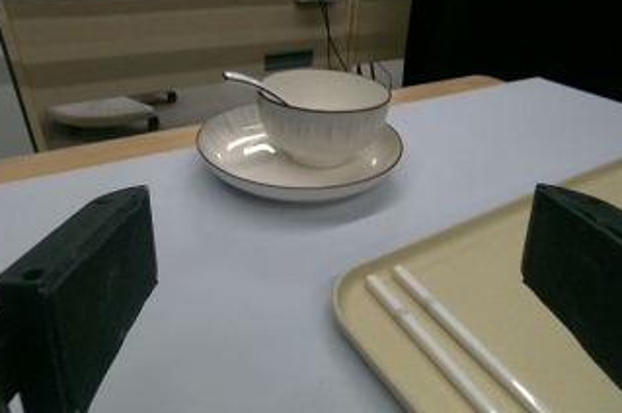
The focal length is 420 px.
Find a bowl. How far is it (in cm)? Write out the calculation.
Position in the image: (328, 123)
Opposite edges: (260, 114), (385, 123)
Span in pixels = sqrt((385 - 260)^2 + (123 - 114)^2) = 125 px
True span ≈ 10.2 cm
Distance = focal length * true span / span in pixels = 420 * 10.2 / 125 = 34.3 cm
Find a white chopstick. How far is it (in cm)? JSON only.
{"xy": [488, 361], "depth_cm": 21.2}
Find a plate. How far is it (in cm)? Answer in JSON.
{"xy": [248, 162], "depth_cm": 38.1}
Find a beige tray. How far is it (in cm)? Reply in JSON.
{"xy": [463, 262], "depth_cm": 28.0}
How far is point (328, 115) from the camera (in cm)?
31.7
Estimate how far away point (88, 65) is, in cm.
125.4
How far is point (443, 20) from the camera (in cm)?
126.7
